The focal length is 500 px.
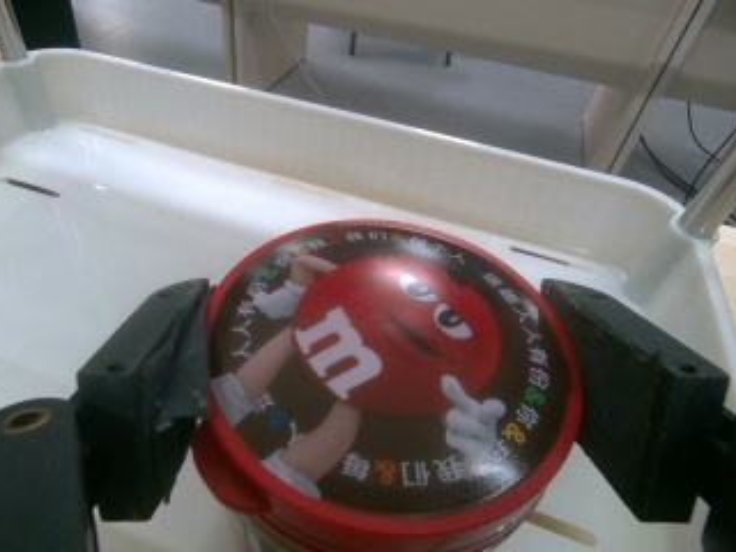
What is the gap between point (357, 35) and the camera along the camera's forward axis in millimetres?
2332

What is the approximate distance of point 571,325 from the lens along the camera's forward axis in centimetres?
9.0

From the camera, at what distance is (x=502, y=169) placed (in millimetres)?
224

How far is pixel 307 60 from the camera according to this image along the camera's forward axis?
82.42 inches

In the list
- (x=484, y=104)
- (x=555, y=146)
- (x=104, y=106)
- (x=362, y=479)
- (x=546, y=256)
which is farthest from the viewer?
(x=484, y=104)

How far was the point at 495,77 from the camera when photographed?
2.19 m

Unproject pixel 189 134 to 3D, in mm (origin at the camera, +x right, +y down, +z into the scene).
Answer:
(-93, -74, 254)

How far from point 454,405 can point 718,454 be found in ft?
0.11

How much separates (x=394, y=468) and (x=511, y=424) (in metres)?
0.02

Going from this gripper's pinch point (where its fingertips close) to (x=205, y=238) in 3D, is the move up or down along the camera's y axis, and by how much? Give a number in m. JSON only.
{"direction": "up", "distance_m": 0.023}

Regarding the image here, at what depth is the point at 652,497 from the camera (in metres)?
0.07

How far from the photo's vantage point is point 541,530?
14.3 cm

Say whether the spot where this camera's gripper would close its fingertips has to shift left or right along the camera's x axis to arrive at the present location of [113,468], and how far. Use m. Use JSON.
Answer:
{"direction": "left", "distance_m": 0.033}

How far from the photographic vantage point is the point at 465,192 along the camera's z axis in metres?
0.23

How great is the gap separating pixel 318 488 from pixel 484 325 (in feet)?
0.13

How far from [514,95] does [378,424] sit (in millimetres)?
2217

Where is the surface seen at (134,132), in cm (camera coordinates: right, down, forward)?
(-12.6, -7.8, 25.9)

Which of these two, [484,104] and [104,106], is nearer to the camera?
[104,106]

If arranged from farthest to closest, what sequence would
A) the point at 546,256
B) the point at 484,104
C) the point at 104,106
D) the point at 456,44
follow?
the point at 484,104 → the point at 456,44 → the point at 104,106 → the point at 546,256

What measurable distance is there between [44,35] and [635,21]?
4.871 feet

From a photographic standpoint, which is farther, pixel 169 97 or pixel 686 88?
pixel 686 88

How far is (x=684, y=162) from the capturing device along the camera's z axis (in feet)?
5.76

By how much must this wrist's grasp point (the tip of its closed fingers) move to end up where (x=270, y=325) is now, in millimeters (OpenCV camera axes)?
(-15, 2, -30)

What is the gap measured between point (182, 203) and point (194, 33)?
7.514 ft

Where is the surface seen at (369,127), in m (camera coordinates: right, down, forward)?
(0.000, -0.068, 0.229)

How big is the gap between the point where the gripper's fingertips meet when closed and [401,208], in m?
0.14

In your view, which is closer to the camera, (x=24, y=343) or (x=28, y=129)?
(x=24, y=343)
